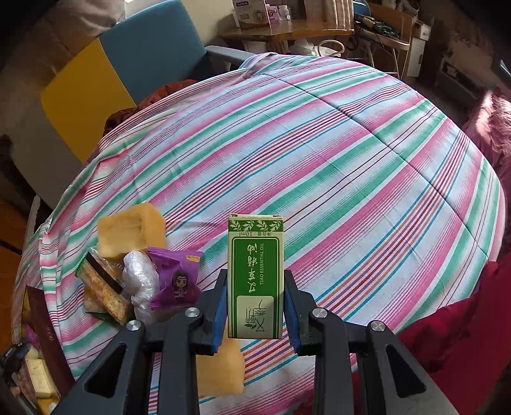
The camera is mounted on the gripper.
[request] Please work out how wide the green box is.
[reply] 0.03 m
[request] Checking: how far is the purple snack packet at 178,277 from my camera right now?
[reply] 0.17 m
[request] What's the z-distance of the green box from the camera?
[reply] 0.10 m
